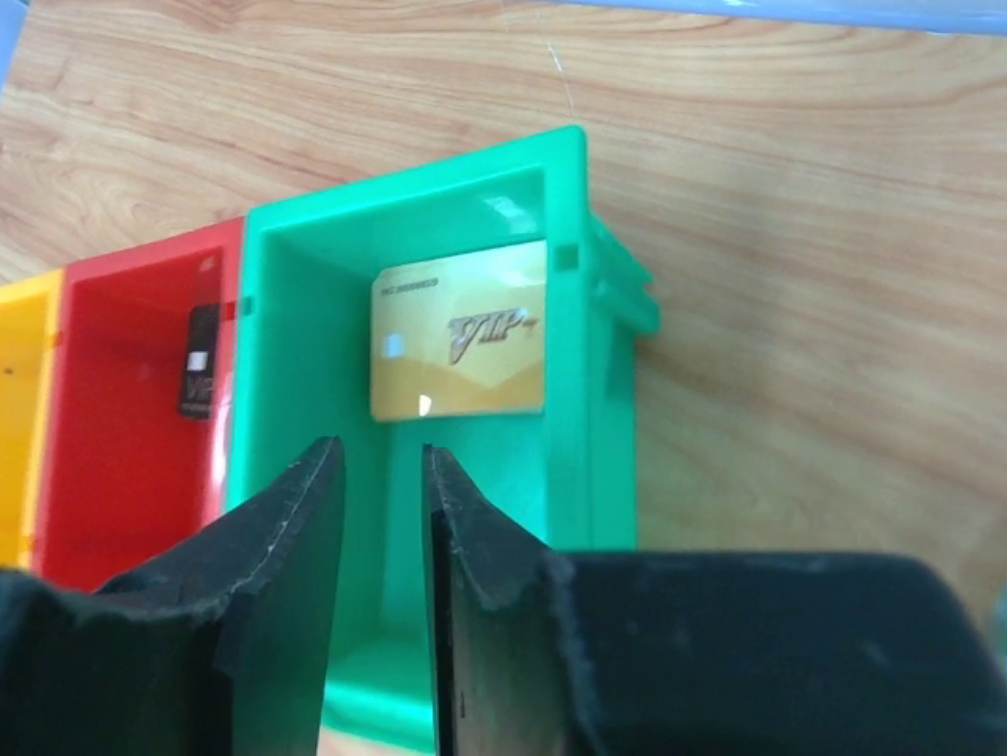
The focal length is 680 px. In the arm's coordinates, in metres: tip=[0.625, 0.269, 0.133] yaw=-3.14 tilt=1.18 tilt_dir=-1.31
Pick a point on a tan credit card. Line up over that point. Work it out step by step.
Tan credit card: pixel (457, 306)
Where the gripper would land: (562, 484)
Gap right in the image ≈ -0.023 m
Gap up in the image ≈ 0.061 m
Image right, in the arm's axes = (cos(yaw), sin(yaw)) = (cos(-3.14), sin(-3.14)) = (-1.000, -0.002)
Image up, in the arm's axes = (-sin(yaw), cos(yaw)) = (0.002, -1.000)
Move = gap right * image right + gap up * image up = -0.023 * (-1.000, -0.002) + 0.061 * (0.002, -1.000) = (0.023, -0.061) m
Goal = tip + move = (0.625, 0.269) + (0.023, -0.061) = (0.648, 0.208) m
Distance to move = sqrt(0.023^2 + (-0.061)^2) = 0.065 m
Already lined up (within 0.02 m)? 0.065 >= 0.02, so no
